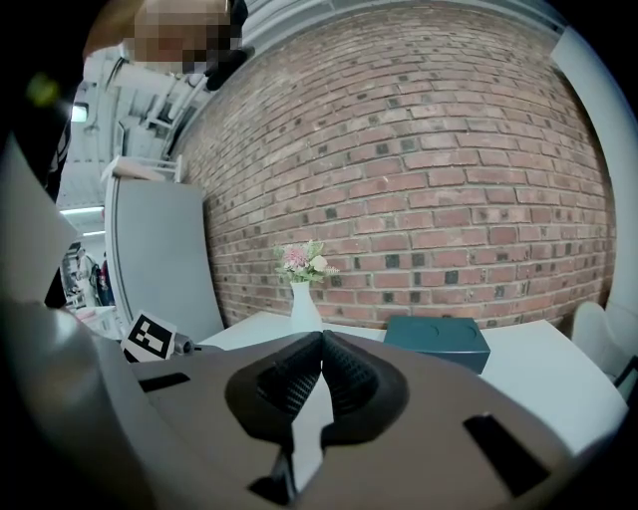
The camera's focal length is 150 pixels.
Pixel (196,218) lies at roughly 78.3 cm from the camera.
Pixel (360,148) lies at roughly 43.9 cm from the camera.
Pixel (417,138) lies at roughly 35.5 cm from the camera.
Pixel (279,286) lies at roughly 68.1 cm from the camera.
